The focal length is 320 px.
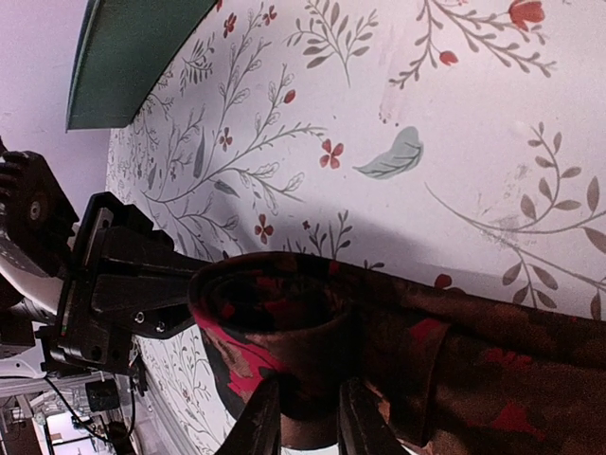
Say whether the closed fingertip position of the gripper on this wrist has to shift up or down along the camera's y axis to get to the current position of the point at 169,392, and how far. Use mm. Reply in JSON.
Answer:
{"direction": "down", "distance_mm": 135}

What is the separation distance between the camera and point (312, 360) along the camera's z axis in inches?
3.42

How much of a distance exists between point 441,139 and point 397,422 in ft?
0.31

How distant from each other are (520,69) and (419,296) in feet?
0.25

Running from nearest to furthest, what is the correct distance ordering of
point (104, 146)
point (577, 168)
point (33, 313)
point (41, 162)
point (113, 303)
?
point (577, 168)
point (41, 162)
point (113, 303)
point (33, 313)
point (104, 146)

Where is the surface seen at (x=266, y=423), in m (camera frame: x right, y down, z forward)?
(-0.010, 0.050, 0.071)

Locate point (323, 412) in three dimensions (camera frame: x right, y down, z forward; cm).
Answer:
(0.6, 5.8, 9.0)

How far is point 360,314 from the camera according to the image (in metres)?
0.10

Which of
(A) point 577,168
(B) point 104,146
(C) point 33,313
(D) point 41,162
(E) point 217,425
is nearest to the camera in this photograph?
(A) point 577,168

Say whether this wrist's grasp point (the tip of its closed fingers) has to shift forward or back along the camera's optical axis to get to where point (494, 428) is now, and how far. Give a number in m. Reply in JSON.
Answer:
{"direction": "back", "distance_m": 0.028}

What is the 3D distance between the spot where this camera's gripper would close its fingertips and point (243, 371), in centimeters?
2.2

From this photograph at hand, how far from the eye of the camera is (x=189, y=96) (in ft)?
0.72

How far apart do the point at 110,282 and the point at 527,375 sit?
0.553ft

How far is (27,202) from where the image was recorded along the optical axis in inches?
3.49

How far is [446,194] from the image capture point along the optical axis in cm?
9.2

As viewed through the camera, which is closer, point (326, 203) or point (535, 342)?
point (535, 342)

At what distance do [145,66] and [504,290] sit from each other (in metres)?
0.31

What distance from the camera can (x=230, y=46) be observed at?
0.18 m

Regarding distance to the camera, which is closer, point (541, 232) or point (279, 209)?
point (541, 232)

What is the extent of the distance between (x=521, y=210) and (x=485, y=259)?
1.8 cm

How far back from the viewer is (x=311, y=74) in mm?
130

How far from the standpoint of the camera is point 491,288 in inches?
3.23

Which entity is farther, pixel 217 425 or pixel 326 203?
pixel 217 425

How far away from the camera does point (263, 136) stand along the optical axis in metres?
0.15

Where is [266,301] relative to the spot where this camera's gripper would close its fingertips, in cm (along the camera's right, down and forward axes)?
(-1.5, -2.4, 2.3)

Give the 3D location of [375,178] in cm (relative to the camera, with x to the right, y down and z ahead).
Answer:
(2.5, -1.6, 11.0)

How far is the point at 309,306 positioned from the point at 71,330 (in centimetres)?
11.7
